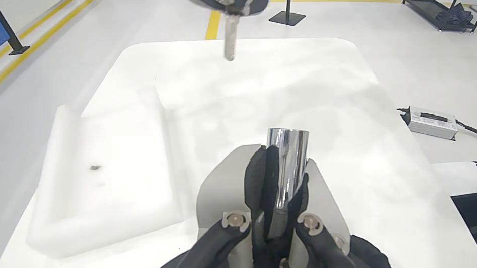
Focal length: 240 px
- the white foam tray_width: 0.158 metres
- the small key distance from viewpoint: 0.163 metres
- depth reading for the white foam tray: 0.331 metres
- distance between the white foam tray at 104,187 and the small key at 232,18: 0.291 metres
